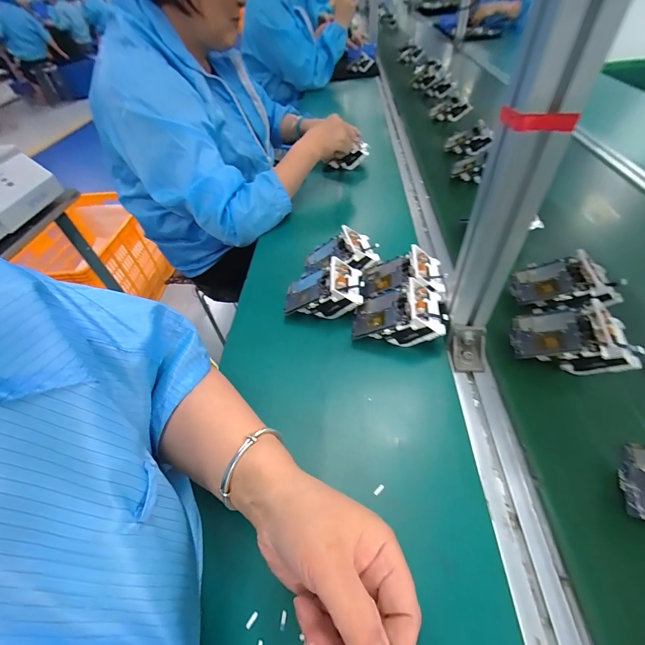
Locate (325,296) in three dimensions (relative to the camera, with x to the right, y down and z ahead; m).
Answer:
(0.004, -0.035, 0.430)

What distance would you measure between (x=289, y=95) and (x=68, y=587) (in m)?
1.816

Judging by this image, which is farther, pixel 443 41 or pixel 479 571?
pixel 443 41

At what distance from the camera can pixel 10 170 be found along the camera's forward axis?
2.599ft

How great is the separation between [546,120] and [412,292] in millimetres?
227

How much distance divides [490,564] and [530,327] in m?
0.262

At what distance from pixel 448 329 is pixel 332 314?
0.510ft

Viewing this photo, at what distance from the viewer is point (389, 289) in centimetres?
43.7

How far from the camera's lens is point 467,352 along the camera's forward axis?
385mm

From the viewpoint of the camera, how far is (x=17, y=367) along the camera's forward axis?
0.151 m

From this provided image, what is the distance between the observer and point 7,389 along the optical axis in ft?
0.485

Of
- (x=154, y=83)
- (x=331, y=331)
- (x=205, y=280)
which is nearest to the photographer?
(x=331, y=331)

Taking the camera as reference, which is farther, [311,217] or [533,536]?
[311,217]

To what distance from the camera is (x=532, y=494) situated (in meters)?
0.293

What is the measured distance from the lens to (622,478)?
0.288 m

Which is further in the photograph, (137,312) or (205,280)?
(205,280)

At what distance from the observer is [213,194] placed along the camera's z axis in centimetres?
59.4

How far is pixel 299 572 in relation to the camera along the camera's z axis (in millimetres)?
174

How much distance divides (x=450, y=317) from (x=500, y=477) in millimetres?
180

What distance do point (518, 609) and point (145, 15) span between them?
994 millimetres

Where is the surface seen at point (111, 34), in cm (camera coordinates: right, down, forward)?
(-39.4, -54.0, 59.1)

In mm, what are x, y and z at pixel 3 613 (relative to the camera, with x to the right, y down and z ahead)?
(-135, 123, 133)

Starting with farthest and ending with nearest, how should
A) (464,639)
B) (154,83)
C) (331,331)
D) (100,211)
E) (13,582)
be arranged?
(100,211) > (154,83) > (331,331) > (464,639) > (13,582)
